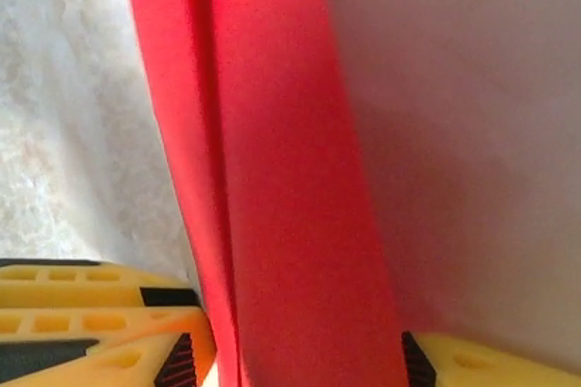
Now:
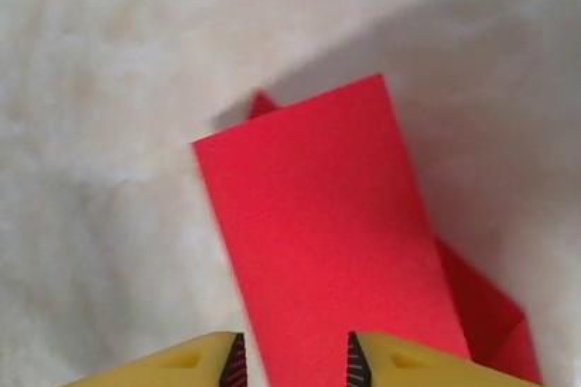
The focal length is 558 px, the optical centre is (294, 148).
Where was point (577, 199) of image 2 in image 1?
out of view
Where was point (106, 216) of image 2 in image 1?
[85, 20]
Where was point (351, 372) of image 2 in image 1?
on the gripper
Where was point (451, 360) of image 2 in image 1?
on the gripper
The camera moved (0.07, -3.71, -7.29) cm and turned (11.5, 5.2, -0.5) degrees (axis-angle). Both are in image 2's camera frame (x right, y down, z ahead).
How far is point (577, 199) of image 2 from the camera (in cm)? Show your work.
Same point in image 1: out of view, so can't triangulate
Depth by eye ~ 11.0 cm
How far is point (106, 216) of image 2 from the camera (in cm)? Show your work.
Same point in image 1: (85, 20)
Lens distortion: small
Corrected for the turn = (85, 20) rotated by (-11.5, -5.2, 0.5) degrees = (32, 130)
Disparity in y = 130 - 216 = -86 px
Pixels from centre = 130 - 148 = -18 px
Depth = (focal length * move down - pixels from centre * move ahead) / disparity = (558 * (-3.71) - (-18) * (-7.29)) / (-86) = (-2070.18 - 131.22) / (-86) = -2201.4 / (-86) = 25.6 cm
